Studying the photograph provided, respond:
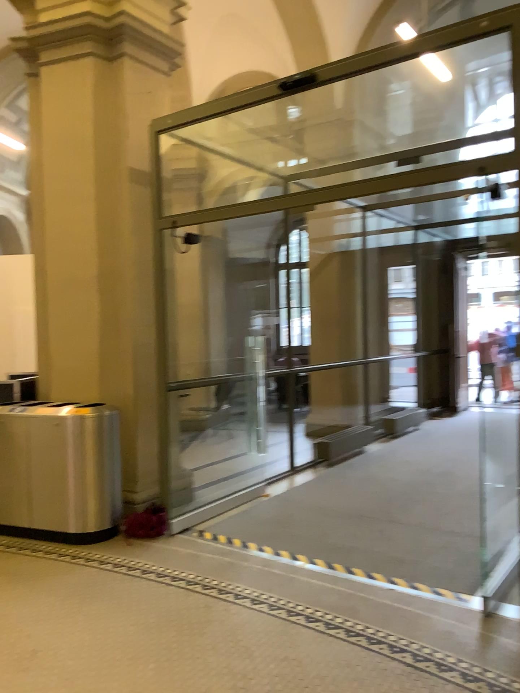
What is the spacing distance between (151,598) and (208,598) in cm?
34

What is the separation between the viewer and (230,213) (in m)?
4.30

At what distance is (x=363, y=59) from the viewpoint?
3.54 metres

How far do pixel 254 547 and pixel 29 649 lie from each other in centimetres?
169

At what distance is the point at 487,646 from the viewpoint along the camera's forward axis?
283 cm

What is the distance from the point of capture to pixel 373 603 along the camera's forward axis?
326 centimetres

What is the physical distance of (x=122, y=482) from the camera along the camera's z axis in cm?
495

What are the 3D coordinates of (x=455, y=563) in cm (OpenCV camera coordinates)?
(127, 144, 380)

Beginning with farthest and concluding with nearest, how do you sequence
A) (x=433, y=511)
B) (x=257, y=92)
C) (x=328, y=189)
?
(x=433, y=511) → (x=257, y=92) → (x=328, y=189)

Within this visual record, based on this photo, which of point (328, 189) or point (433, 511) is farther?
point (433, 511)

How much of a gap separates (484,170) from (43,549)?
12.8 feet

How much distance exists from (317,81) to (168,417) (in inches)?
108

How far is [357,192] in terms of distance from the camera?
3658 mm

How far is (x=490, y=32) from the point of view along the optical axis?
3133 mm

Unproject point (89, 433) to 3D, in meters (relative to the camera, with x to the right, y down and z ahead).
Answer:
(-1.29, 0.67, 4.34)

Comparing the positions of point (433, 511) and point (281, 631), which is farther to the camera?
point (433, 511)

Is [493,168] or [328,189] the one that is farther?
[328,189]

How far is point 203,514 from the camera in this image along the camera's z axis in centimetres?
494

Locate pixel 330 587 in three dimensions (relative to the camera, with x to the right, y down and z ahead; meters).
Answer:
(0.42, 1.46, 3.47)

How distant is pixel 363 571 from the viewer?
3719 millimetres

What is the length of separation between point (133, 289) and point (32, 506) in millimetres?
1910

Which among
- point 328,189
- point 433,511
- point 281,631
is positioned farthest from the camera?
point 433,511

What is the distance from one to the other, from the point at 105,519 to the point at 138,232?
2.38 metres
